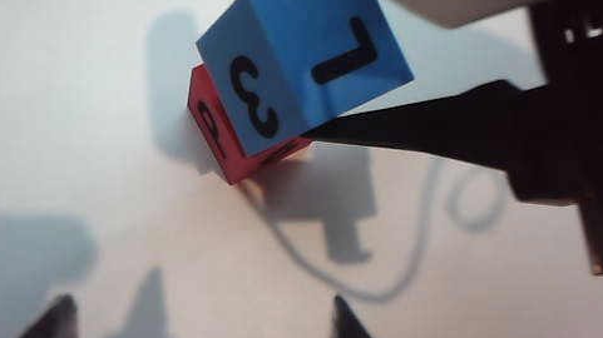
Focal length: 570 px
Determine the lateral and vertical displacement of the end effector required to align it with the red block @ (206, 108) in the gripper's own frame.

1.7 centimetres left, 6.1 centimetres down

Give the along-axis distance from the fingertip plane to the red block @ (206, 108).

17.1 centimetres

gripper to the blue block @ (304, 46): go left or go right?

Right

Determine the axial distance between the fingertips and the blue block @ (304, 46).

11.0 centimetres

